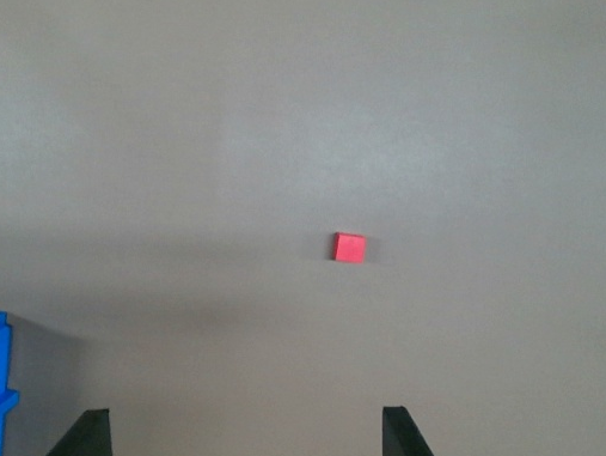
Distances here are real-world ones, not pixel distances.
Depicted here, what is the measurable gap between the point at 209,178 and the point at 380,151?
0.235 m

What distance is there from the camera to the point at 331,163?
0.636 meters

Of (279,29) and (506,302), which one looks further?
(506,302)

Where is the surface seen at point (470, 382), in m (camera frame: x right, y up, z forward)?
(0.241, -0.223, 0.669)

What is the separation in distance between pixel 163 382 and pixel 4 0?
56.6cm

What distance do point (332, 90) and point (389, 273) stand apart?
0.261 m

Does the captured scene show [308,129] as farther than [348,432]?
No

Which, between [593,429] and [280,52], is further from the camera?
[593,429]

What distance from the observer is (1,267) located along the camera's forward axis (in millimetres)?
635

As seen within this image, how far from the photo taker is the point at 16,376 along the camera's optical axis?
2.131 ft

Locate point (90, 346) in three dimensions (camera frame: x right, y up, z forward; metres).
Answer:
(-0.310, -0.172, 0.649)

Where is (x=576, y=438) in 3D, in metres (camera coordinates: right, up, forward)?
(0.400, -0.308, 0.682)

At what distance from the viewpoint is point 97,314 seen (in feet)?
2.117

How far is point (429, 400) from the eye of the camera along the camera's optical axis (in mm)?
670

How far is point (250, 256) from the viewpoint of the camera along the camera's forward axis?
644 millimetres

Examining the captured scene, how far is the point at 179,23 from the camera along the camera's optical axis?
0.613m

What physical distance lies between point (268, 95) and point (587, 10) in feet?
1.405

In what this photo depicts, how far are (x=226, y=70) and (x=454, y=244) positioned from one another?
39.1 cm

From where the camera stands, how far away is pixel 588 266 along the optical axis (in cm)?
65.8

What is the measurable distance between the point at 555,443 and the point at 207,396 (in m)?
0.515

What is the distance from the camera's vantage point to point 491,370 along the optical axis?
0.669 m
